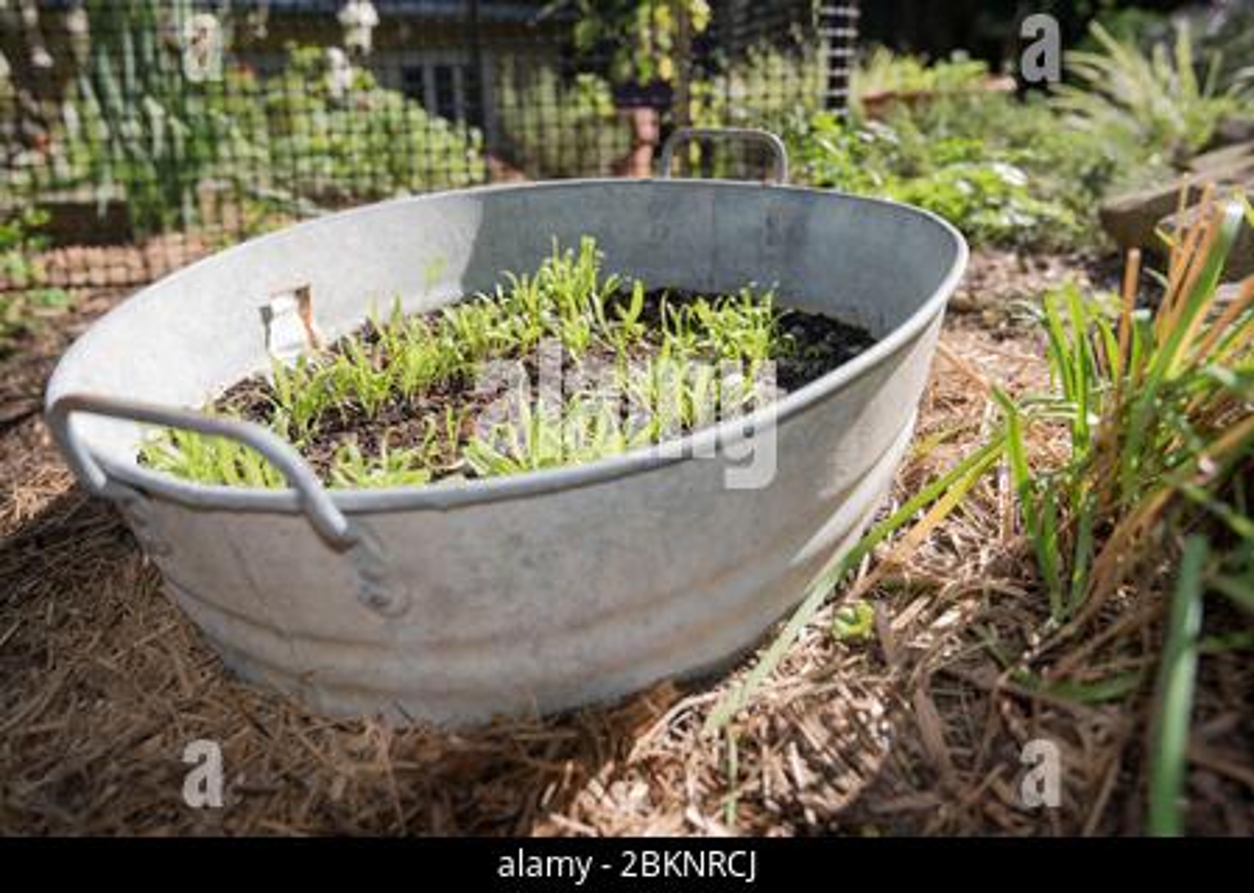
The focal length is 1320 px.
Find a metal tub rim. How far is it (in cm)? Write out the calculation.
Position in the image: (568, 473)
Endpoints: (107, 473), (945, 305)
Apparent size = √((945 − 107)² + (473 − 305)²) = 855 px
True size ≈ 50.6 cm
Depth = focal length × true size / apparent size = 1320 × 50.6 / 855 = 78.1 cm
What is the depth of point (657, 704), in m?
0.942
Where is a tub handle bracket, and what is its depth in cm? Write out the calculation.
Position in the image: (247, 436)
Endpoints: (57, 400), (406, 593)
Apparent size = √((406 − 57)² + (593 − 400)²) = 399 px
True size ≈ 23.9 cm
Depth = focal length × true size / apparent size = 1320 × 23.9 / 399 = 79.1 cm
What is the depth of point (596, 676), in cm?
91.2
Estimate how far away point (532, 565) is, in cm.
82.1
